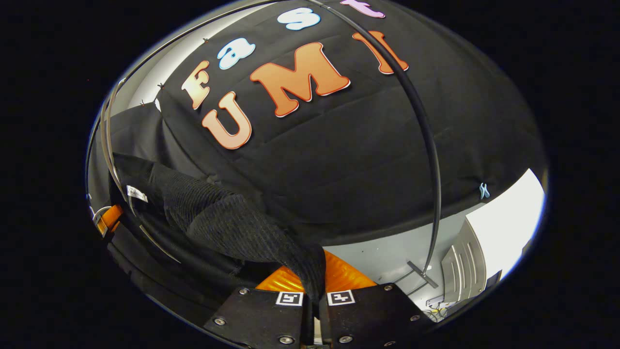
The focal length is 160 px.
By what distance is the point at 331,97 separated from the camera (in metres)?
0.60

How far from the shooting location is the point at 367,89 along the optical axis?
555 mm

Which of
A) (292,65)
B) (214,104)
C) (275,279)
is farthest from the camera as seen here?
(214,104)

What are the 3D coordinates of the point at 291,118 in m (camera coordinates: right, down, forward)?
(-0.094, -0.322, 0.683)

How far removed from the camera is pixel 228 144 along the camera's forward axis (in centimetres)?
77.6

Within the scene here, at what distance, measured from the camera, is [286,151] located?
2.586 ft

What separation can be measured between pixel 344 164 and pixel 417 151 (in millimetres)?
419

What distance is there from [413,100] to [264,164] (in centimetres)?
80.0

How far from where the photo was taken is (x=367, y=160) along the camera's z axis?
753 mm

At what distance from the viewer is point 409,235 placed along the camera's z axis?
0.95 m

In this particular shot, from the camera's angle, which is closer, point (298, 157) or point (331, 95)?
point (331, 95)

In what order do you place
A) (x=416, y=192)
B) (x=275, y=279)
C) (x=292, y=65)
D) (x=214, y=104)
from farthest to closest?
(x=416, y=192), (x=214, y=104), (x=292, y=65), (x=275, y=279)

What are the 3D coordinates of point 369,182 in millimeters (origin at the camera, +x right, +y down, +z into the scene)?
(326, 23, 823)

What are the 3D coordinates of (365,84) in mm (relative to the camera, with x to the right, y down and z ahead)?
(245, -482, 544)

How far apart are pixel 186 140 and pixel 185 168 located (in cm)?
21.3

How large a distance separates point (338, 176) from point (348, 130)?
0.968ft

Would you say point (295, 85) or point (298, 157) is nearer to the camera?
point (295, 85)

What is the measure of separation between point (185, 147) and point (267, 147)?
58.2cm

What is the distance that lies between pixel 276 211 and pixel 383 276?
38.68 inches

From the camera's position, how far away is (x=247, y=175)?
2.972 ft

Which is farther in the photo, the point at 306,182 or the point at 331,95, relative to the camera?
the point at 306,182

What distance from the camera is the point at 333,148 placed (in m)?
0.75

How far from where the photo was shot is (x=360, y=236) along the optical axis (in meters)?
1.11
